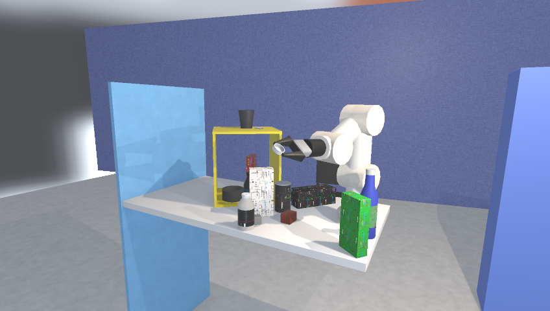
Who's closer to the camera, the box near <262, 190> or the cup near <246, 118>?
box
What is the depth value of the block near <288, 216> (meters)? Round it. Number only.
1.1
Let me know whether the spot at pixel <252, 208> is farther from the camera than 2 m. Write 1 for yes and 0 for no.
0
what is distance of the spot at pixel <246, 120> to the camera
Measure in meters. Round it. Number only.
1.3
What's the 3D distance the block near <288, 216> to the cup near <246, 118> (meters)? Round it. Number only.
0.5
Estimate how far from the lens the can near <282, 196> is. Measure in meters. Round it. Number only.
1.2
How far from the camera would you say the spot at pixel <408, 275> is (meters)? Round it. Number only.
2.2
